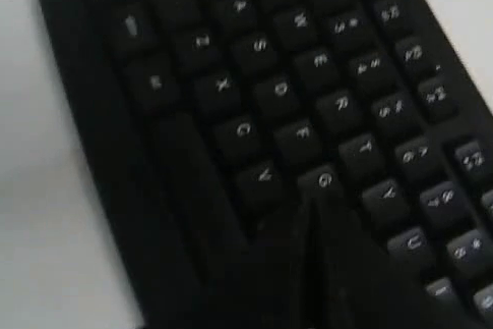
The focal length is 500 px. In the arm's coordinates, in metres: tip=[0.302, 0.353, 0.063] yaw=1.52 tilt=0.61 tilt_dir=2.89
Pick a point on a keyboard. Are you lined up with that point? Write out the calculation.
Keyboard: pixel (287, 41)
Where the gripper would land if lowered straight down: (286, 247)
Error right in the image: about -0.001 m
Error up in the image: about 0.075 m
Image right, in the arm's axes = (cos(yaw), sin(yaw)) = (cos(1.52), sin(1.52)) = (0.051, 0.999)
Image up, in the arm's axes = (-sin(yaw), cos(yaw)) = (-0.999, 0.051)
Move = error right * image right + error up * image up = -0.001 * (0.051, 0.999) + 0.075 * (-0.999, 0.051) = (-0.075, 0.003) m
Target = tip + move = (0.302, 0.353) + (-0.075, 0.003) = (0.227, 0.356) m
Distance to move = sqrt((-0.075)^2 + 0.003^2) = 0.075 m
Lined up (within 0.02 m)? 0.075 >= 0.02, so no
